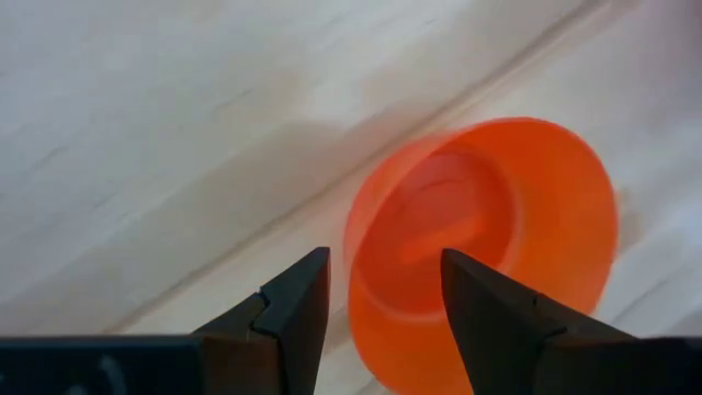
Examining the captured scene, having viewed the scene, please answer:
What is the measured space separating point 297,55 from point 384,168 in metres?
0.055

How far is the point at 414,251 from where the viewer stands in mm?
167

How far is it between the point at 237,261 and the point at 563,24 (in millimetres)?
178

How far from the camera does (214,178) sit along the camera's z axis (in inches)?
5.32

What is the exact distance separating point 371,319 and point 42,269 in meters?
0.128

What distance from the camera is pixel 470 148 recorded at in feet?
0.496

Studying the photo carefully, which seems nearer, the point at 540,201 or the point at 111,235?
the point at 111,235

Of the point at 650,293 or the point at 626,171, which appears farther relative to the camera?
the point at 650,293

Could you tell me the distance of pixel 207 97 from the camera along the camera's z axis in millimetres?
127

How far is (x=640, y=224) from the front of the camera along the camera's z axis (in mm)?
212

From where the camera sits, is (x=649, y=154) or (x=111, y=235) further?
(x=649, y=154)

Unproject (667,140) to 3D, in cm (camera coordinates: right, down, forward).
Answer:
(17.8, -3.4, 19.9)

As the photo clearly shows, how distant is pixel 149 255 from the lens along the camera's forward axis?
0.446 feet

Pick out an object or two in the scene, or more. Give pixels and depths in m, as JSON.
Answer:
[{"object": "small red bowl", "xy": [495, 219], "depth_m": 0.171}]

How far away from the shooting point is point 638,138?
0.192 m

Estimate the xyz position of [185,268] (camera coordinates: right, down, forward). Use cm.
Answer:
(-6.7, 2.7, 14.1)

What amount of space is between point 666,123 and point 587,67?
6.9cm

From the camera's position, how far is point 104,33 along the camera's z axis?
0.371 feet
